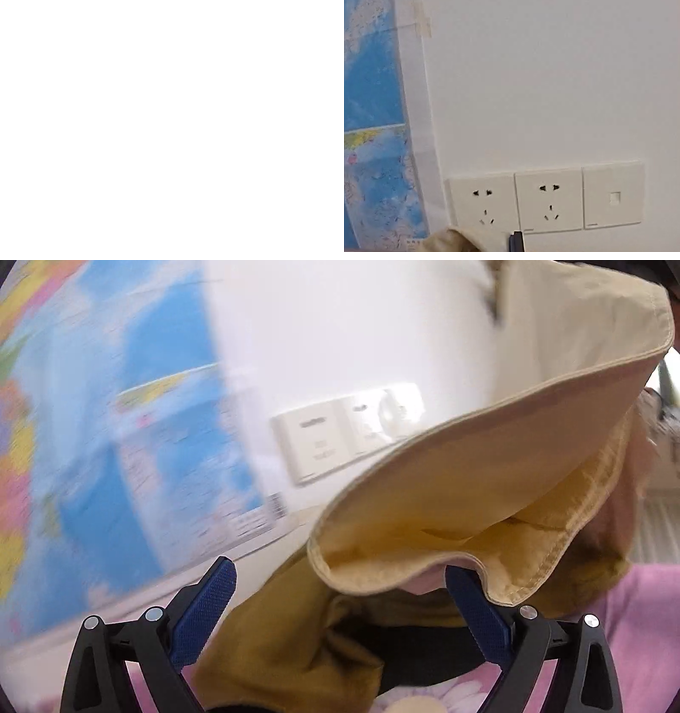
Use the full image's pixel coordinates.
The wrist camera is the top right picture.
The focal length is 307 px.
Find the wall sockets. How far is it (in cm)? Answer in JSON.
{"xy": [545, 202], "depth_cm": 38.1}
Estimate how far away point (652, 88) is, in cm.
32.8
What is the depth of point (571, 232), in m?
0.39
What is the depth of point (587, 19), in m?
0.31
